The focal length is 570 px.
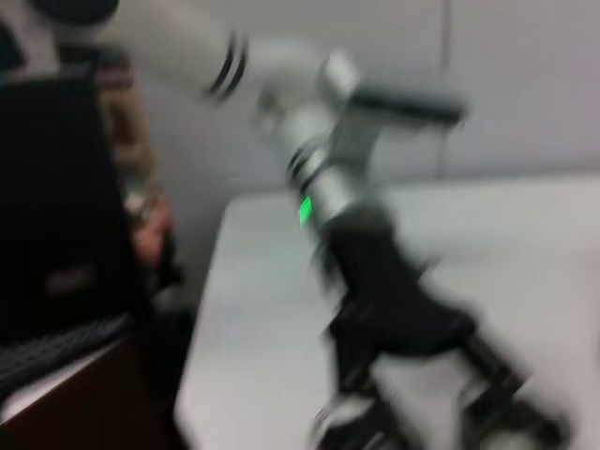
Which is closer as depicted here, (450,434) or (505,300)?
(450,434)

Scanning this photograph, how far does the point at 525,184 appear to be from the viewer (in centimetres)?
83.5

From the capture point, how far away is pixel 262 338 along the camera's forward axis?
1.847 feet

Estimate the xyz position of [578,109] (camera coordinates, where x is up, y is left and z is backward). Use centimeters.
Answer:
(16.3, -37.5, -78.9)

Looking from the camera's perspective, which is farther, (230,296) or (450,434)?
(230,296)

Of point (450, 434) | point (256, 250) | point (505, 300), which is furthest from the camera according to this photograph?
point (256, 250)

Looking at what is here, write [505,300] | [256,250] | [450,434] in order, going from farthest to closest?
[256,250]
[505,300]
[450,434]

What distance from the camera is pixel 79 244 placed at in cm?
73.6

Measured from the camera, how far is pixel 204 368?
1.740 ft

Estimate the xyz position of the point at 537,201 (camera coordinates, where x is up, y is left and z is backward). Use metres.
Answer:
(0.037, -0.320, -0.791)

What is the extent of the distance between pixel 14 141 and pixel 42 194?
71 mm

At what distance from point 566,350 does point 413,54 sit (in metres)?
0.407

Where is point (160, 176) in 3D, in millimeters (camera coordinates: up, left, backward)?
(75, 214, -839)

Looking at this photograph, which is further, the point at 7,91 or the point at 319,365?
the point at 7,91

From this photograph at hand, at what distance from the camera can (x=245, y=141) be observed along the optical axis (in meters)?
0.824

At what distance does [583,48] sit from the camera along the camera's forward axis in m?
0.750

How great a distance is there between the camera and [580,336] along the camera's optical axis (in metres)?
0.553

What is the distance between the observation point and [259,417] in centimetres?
47.6

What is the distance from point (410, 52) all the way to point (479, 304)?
336 millimetres

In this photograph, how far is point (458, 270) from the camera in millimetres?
654

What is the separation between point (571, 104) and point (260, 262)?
0.479 meters

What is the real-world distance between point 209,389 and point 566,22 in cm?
62.5

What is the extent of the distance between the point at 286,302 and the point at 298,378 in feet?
0.380
